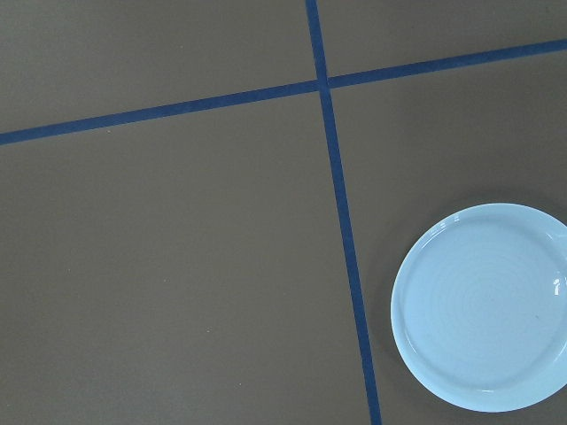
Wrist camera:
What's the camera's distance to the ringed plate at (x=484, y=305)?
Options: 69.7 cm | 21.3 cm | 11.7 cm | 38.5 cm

38.5 cm

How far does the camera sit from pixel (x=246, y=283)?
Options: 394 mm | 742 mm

394 mm

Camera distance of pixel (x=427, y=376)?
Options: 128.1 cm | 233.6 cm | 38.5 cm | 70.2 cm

38.5 cm

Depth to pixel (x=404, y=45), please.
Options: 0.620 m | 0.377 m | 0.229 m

0.377 m

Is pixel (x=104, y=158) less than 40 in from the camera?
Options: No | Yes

Yes

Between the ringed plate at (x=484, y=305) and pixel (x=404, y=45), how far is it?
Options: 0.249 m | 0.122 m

0.249 m

